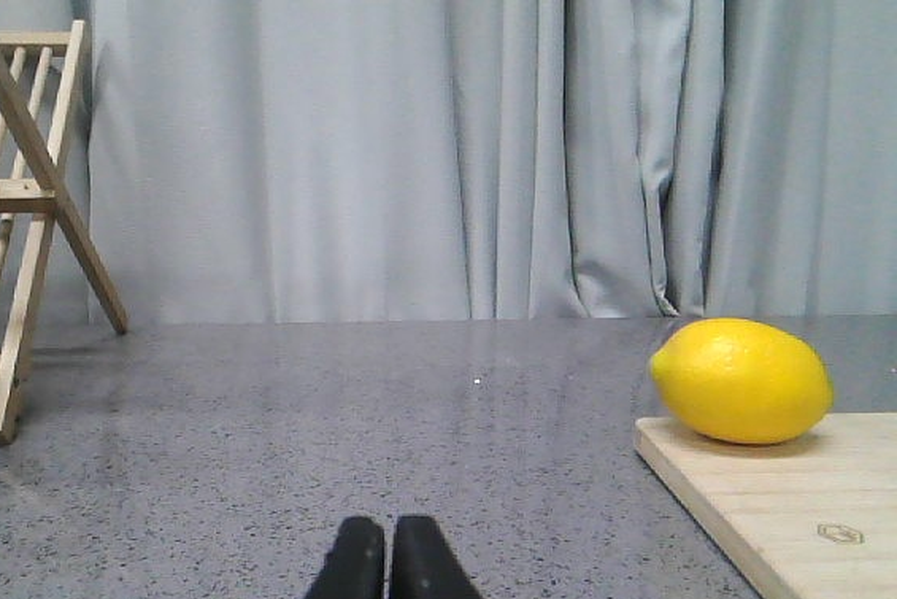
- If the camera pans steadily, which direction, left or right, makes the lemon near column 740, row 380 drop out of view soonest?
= left
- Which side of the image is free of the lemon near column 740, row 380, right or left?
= left
